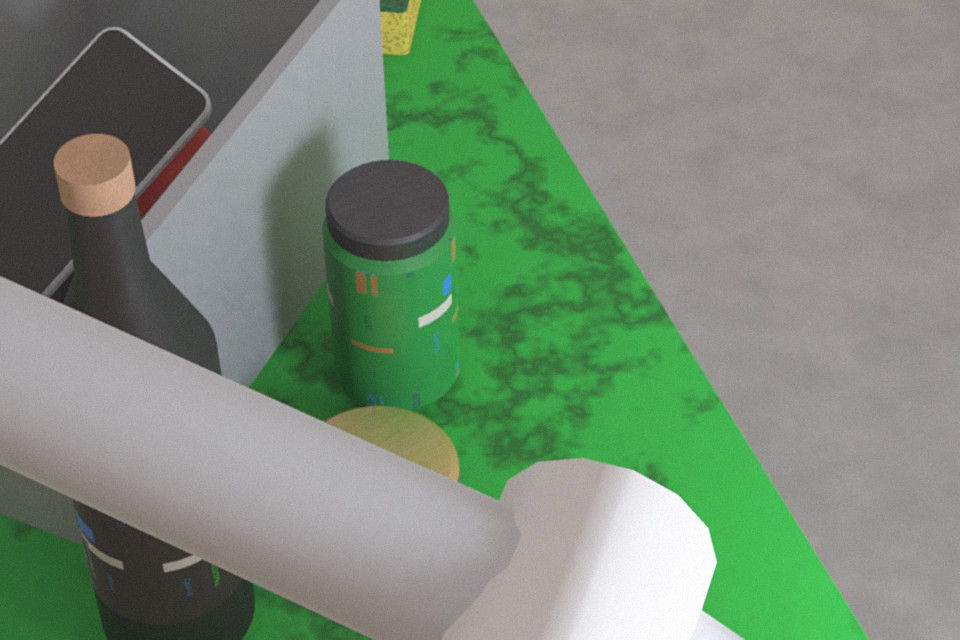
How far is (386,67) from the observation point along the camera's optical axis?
4.516ft

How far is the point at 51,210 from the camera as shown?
1099 mm

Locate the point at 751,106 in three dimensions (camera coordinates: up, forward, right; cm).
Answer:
(26.1, 271.0, 33.2)

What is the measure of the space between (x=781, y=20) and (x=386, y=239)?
5.970ft

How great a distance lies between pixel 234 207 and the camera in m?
1.109

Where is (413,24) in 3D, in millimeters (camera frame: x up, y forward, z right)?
(186, 1393, -42)

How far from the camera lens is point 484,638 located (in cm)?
68.2

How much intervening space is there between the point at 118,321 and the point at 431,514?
0.252 meters

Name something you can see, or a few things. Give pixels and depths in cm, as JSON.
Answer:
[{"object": "phone", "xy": [74, 107], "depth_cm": 111.4}]

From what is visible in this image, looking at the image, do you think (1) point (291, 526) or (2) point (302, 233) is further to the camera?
(2) point (302, 233)

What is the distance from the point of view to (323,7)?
114.8 centimetres

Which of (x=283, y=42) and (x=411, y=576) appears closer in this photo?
(x=411, y=576)

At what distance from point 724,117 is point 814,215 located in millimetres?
196

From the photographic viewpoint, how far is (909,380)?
2.398 metres

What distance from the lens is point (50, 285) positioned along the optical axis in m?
1.088

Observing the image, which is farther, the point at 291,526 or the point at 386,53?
the point at 386,53

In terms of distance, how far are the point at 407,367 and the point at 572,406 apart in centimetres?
9.5

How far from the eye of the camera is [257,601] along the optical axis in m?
1.098
